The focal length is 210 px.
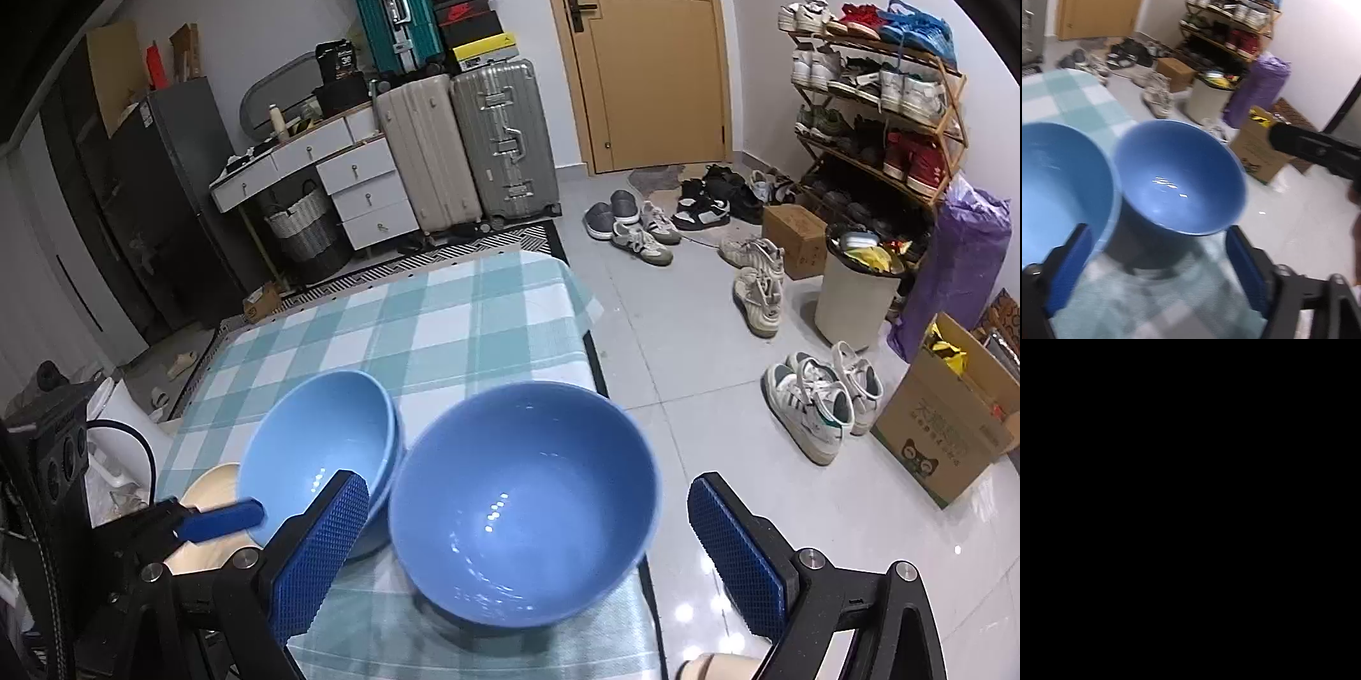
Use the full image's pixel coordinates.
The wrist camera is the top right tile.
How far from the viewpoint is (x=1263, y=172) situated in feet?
3.662

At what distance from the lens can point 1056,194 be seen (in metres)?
0.222

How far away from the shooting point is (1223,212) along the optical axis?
10.02 inches

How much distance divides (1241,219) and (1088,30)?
2214 mm

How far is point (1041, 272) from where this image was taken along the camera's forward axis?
6.0cm

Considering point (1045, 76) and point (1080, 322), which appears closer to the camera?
point (1080, 322)

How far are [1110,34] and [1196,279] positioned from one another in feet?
8.129

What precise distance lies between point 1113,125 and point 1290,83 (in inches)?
54.97

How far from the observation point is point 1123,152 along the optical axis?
24.2 centimetres

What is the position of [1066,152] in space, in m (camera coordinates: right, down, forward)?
(-0.140, -0.020, 0.208)

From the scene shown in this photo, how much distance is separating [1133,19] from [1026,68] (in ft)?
4.675

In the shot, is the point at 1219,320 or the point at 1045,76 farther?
the point at 1045,76

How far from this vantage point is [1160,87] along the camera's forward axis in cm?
125.8

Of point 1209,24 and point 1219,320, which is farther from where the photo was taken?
point 1209,24

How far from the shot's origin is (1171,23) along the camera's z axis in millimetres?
1773

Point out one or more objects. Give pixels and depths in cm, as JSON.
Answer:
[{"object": "lighter bowl", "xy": [1033, 195], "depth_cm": 20.5}, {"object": "teal checked tablecloth", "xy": [1043, 102], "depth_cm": 33.4}, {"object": "darker bowl", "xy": [1180, 178], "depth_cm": 31.4}]

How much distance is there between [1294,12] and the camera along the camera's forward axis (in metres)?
1.030

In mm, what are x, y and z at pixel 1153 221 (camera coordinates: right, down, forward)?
(-33, 46, 182)
